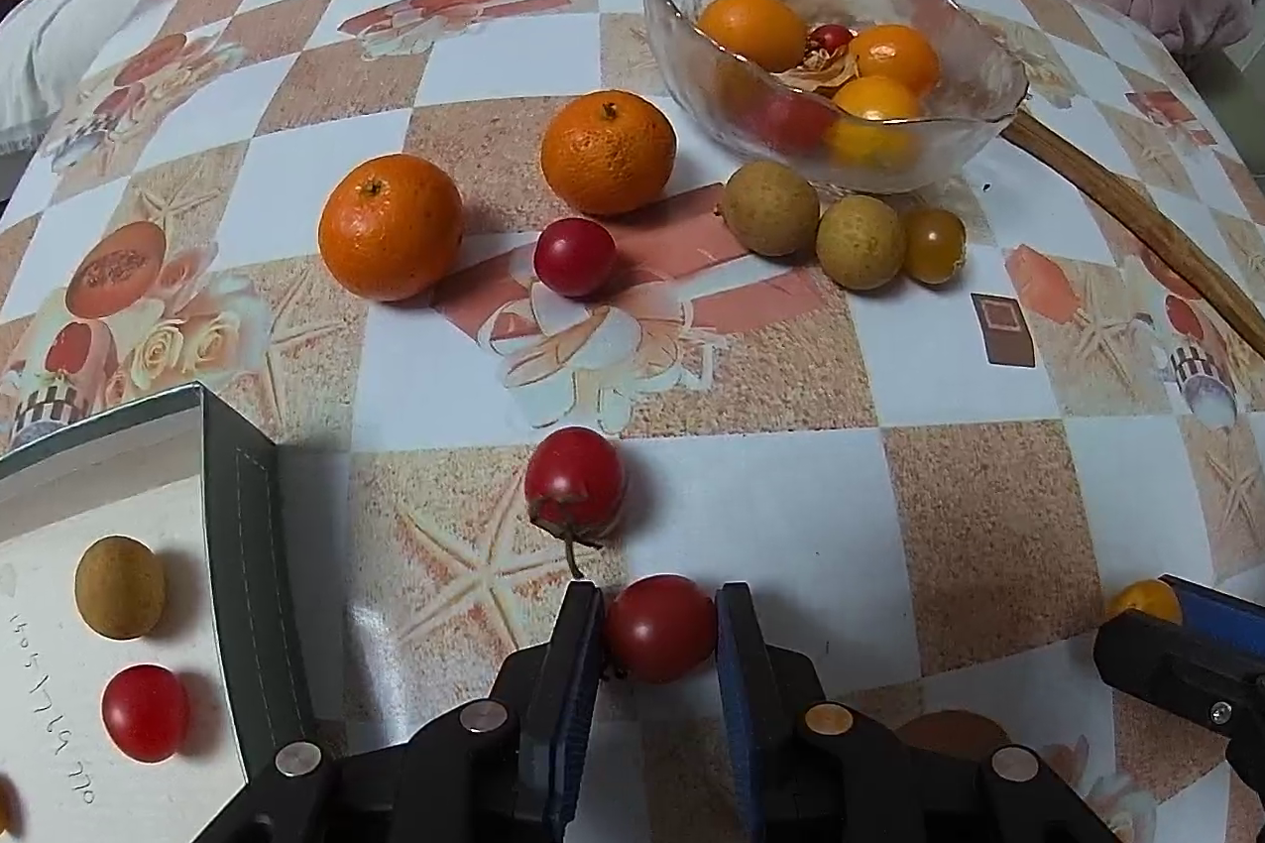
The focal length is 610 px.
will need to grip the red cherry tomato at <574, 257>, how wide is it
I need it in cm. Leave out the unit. 2.0
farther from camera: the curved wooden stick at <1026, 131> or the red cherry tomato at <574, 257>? curved wooden stick
